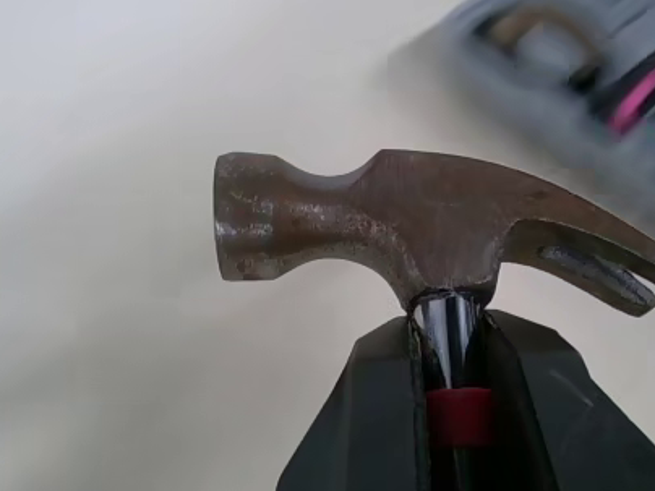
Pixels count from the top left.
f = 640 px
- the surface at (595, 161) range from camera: 18 cm
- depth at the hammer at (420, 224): 10 cm
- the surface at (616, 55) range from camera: 20 cm
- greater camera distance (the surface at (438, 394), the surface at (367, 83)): the surface at (367, 83)
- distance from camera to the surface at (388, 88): 23 cm
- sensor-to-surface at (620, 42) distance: 21 cm
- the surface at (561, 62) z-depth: 20 cm
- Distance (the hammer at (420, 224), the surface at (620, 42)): 15 cm
